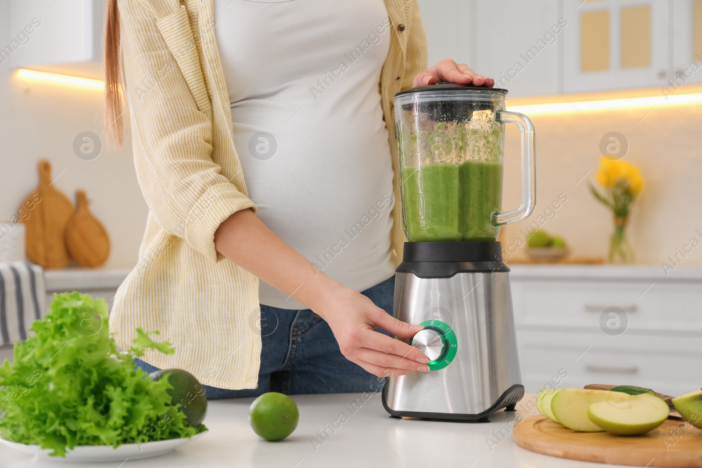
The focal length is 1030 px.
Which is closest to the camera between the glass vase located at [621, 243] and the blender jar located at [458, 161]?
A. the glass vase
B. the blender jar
B. the blender jar
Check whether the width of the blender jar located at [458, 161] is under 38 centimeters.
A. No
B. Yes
B. Yes
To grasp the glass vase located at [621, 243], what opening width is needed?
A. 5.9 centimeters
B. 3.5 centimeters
A. 5.9 centimeters
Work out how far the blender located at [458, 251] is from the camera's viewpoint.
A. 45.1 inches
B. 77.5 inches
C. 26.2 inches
A. 45.1 inches
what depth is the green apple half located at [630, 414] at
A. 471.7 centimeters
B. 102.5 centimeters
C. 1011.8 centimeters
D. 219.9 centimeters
B. 102.5 centimeters
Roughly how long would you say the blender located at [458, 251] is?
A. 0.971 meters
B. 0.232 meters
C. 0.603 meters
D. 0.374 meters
D. 0.374 meters
